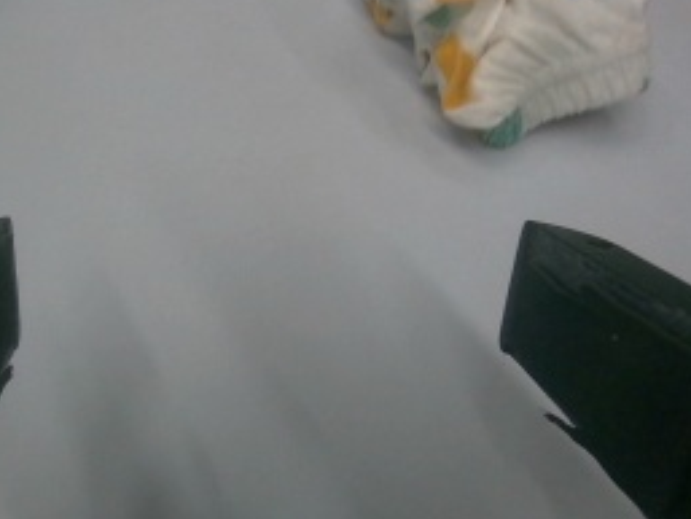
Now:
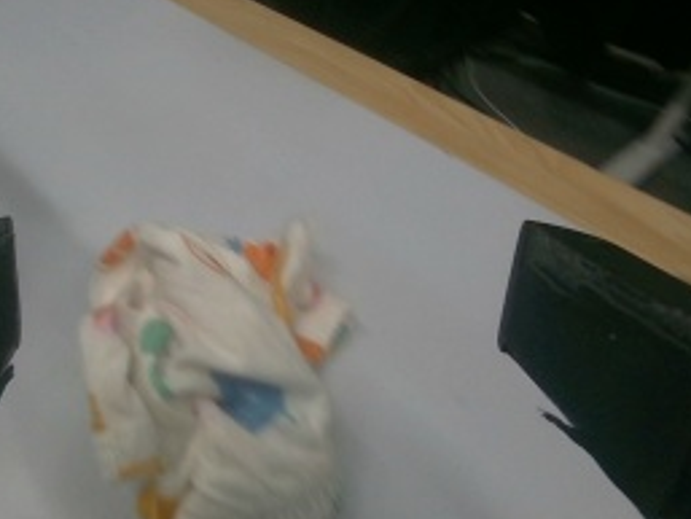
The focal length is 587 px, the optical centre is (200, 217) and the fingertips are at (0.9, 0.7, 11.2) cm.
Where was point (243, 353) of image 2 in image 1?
out of view
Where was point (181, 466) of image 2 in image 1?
[487, 20]
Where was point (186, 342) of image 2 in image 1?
out of view
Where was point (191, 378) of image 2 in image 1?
out of view
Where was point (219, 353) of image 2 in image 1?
out of view
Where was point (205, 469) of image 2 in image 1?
[515, 20]
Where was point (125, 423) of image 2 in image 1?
out of view
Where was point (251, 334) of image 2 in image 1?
out of view
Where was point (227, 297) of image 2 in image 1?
out of view
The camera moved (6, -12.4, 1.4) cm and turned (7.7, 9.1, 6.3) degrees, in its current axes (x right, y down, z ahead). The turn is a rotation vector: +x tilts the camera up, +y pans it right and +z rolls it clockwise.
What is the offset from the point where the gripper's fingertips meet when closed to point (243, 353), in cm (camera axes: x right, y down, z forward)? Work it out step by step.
Match in image 1: out of view, so can't triangulate
Depth ~ 19.3 cm
Right of the camera = (x - centre x) * depth / focal length = (243 - 200) * 19.3 / 587 = 1.4 cm
Down from the camera = (y - centre y) * depth / focal length = (353 - 217) * 19.3 / 587 = 4.5 cm
Offset = (right, down, depth) - fingertips = (1.4, 4.5, 19.3) - (0.9, 0.7, 11.2) = (0.5, 3.8, 8.1) cm
Between the fingers? no
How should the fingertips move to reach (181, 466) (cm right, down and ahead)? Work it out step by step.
Match in image 1: (487, 20)
Lens distortion: small
With the camera's turn undone = (487, 20) rotated by (-7.7, -9.1, -6.3) degrees = (354, 91)
Parallax in y = 91 - 466 = -375 px
Pixels from centre = 91 - 217 = -126 px
Depth = (focal length * move down - pixels from centre * move ahead) / parallax = (587 * (-12.4) - (-126) * 1.4) / (-375) = (-7278.8 - (-176.4)) / (-375) = -7102.4 / (-375) = 18.9 cm
Right of the camera = (x - centre x) * depth / focal length = (181 - 200) * 18.9 / 587 = -0.6 cm
Down from the camera = (y - centre y) * depth / focal length = (466 - 217) * 18.9 / 587 = 8.0 cm
Offset = (right, down, depth) - fingertips = (-0.6, 8.0, 18.9) - (0.9, 0.7, 11.2) = (-1.5, 7.3, 7.7) cm
Between the fingers? no
